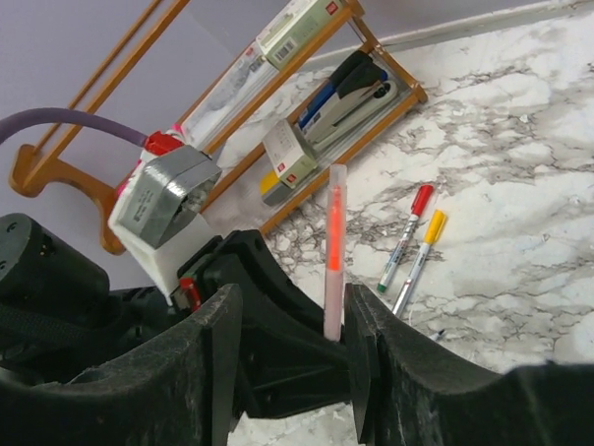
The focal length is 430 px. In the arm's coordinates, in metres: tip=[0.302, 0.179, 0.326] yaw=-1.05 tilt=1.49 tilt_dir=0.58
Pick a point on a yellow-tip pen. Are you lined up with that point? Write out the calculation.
Yellow-tip pen: at (440, 219)
Going straight down, the gripper lands at: (528, 423)
Gap right in the picture ≈ -0.032 m
Gap up in the picture ≈ 0.219 m
Picture right, in the arm's axes = (cos(yaw), sin(yaw)) = (cos(-1.05), sin(-1.05)) = (0.498, -0.867)
Picture up, in the arm's axes = (-sin(yaw), cos(yaw)) = (0.867, 0.498)
Move = gap right · picture right + gap up · picture up = -0.032 · (0.498, -0.867) + 0.219 · (0.867, 0.498) = (0.174, 0.137) m
Goal = tip + move = (0.302, 0.179) + (0.174, 0.137) = (0.476, 0.316) m
Distance to move = √(0.174² + 0.137²) = 0.221 m
Lined up (within 0.02 m)? 0.221 ≥ 0.02, so no
